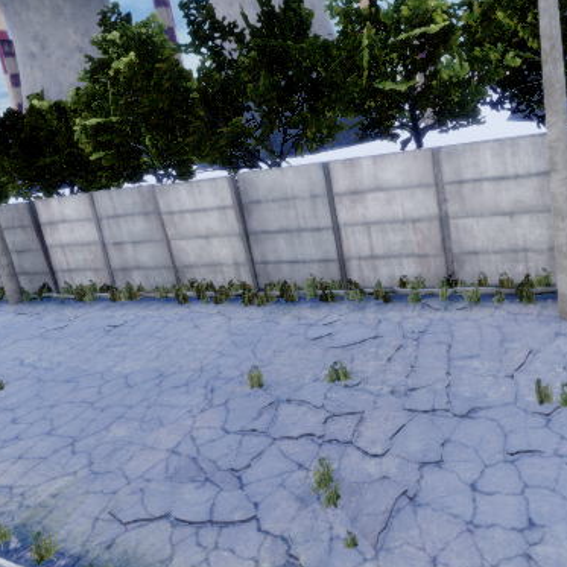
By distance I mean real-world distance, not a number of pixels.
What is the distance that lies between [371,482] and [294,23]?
13.3 metres

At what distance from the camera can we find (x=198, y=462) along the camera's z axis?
8.20 meters

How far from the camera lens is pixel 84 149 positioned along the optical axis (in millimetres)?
20760

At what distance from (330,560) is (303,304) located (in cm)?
815

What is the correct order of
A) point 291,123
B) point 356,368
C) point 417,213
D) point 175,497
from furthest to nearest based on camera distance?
point 291,123
point 417,213
point 356,368
point 175,497

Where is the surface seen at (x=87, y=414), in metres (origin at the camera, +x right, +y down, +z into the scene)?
(-3.77, 2.45, 10.48)

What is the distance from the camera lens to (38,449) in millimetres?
9659

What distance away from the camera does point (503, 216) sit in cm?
1128

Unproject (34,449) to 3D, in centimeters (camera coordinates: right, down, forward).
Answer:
(-435, 283, 969)

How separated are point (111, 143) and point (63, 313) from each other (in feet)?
23.3

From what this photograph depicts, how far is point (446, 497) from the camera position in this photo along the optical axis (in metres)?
6.34

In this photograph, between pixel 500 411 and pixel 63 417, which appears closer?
pixel 500 411

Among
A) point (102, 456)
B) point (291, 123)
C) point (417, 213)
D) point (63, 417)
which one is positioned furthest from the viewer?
point (291, 123)

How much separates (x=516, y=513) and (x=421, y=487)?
1.17 metres

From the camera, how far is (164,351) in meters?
12.6

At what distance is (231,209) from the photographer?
48.4 feet

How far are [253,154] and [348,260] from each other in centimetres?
581

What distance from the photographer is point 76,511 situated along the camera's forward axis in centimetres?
782

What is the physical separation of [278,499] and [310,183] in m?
8.57

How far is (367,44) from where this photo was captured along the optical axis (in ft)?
41.5

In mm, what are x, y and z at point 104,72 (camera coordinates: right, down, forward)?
(-6829, -8204, 18548)

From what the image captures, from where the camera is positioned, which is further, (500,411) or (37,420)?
(37,420)
